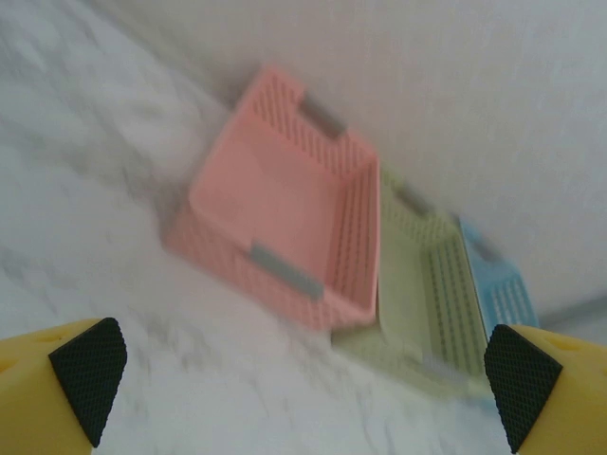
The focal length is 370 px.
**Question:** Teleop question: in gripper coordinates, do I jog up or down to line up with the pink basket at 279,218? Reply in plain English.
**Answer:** To aim directly at the pink basket at 279,218, the end effector must shift, in its own frame, down.

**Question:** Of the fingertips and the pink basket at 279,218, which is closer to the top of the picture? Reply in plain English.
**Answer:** The pink basket at 279,218 is closer to the top edge than the fingertips.

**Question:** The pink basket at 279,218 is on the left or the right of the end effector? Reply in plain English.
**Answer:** To grasp the pink basket at 279,218, the jaws have to slide left.

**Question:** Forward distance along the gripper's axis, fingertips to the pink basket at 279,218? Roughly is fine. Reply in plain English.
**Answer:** Projected onto the approach axis, the distance from the fingertips to the pink basket at 279,218 comes to 34 cm.

